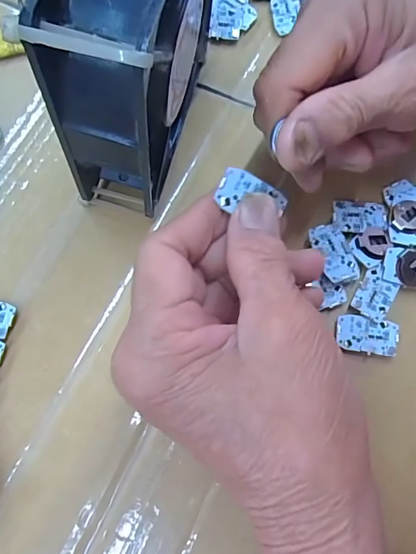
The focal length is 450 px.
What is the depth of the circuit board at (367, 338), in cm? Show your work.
Edges: (335, 329), (399, 341)
Physical span ≈ 3.2 cm
Apparent span = √((399 - 335)² + (341 - 329)²) = 65 px
Depth = focal length × physical span / apparent span = 450 × 3.2 / 65 = 22.2 cm
